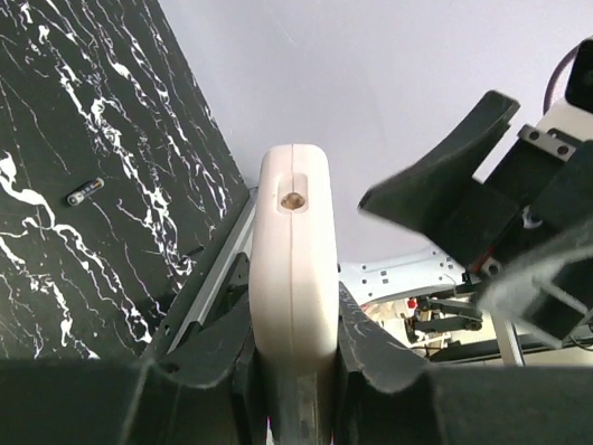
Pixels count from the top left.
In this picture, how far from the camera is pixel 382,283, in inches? 21.4 inches
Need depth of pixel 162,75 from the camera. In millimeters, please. 586 millimeters
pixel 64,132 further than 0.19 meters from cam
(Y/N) Y
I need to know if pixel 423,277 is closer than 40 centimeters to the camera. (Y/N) N
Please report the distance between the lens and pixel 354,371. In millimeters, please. 71 millimeters
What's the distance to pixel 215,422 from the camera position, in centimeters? 5.2 centimeters
